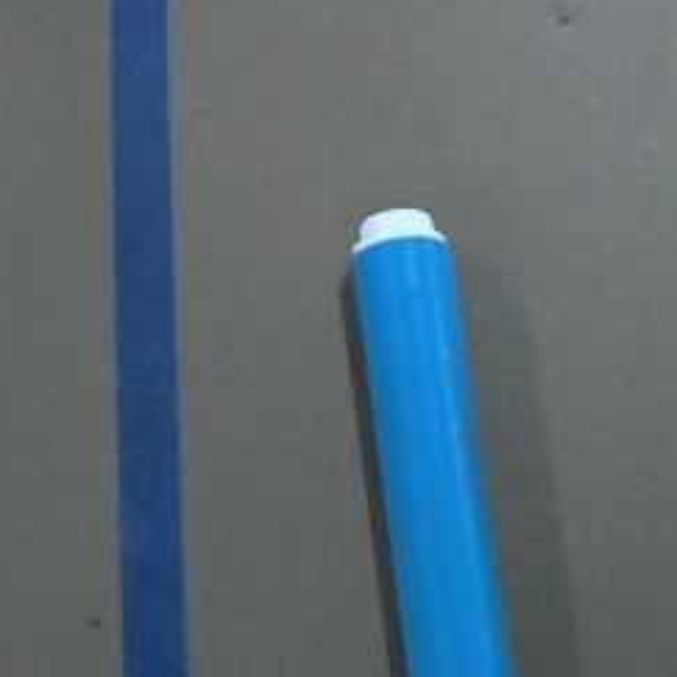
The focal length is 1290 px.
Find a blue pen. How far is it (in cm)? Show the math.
Location: (447, 578)
Endpoints: (398, 598), (498, 583)
Size in the image = sqrt((498 - 398)^2 + (598 - 583)^2) = 101 px
Real size ≈ 1.5 cm
Distance from the camera = focal length * real size / size in the image = 1290 * 1.5 / 101 = 19.2 cm
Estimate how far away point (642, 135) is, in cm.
21.4
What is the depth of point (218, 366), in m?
0.208
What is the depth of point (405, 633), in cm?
18.9
